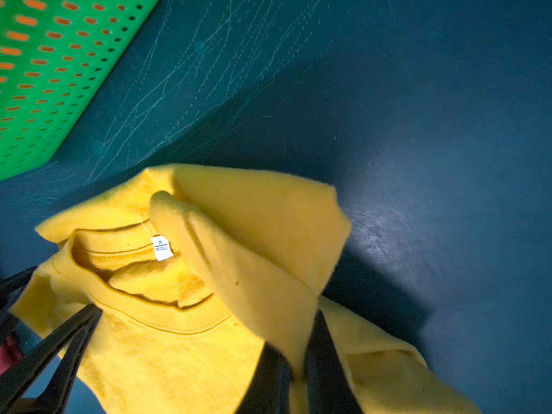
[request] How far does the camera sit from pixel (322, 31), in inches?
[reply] 5in
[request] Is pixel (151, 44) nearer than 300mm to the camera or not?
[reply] yes
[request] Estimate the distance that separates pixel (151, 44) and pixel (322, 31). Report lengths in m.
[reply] 0.11m
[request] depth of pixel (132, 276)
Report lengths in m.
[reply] 0.17m
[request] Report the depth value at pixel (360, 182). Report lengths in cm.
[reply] 15cm
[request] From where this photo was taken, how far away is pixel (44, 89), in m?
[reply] 0.13m
